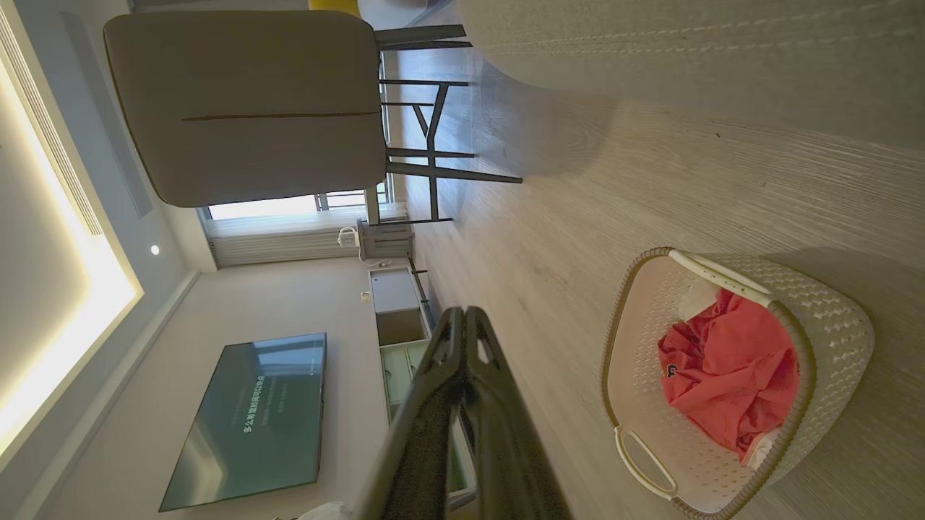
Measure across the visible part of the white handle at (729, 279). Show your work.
True span ≈ 10.4 cm
Edge pixels: (670, 252), (772, 299)
Apparent span = √((772 − 670)² + (299 − 252)²) = 112 px
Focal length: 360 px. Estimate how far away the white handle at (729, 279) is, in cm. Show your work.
Distance from the camera = focal length × true span / apparent span = 360 × 10.4 / 112 = 33.4 cm
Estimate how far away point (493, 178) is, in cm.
112.1
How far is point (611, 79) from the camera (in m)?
0.250
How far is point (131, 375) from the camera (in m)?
2.416
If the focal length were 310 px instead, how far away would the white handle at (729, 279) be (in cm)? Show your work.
Distance from the camera = focal length × true span / apparent span = 310 × 10.4 / 112 = 28.8 cm
